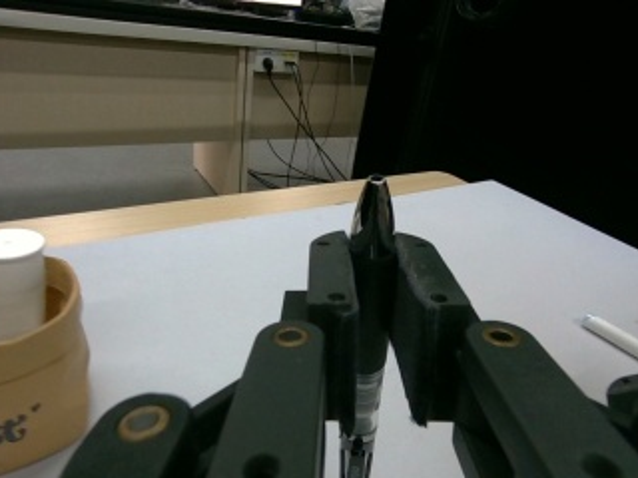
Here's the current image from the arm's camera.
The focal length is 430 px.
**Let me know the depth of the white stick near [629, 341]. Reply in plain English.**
0.324 meters, roughly.

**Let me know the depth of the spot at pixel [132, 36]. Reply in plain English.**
1.360 meters, roughly.

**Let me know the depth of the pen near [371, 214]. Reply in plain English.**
0.103 meters, roughly.

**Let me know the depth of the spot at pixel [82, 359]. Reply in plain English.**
0.205 meters, roughly.

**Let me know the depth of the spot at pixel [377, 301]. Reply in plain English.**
0.104 meters, roughly.

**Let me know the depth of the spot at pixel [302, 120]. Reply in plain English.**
1.734 meters, roughly.

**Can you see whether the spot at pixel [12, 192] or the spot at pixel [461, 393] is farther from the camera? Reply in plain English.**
The spot at pixel [12, 192], by depth.

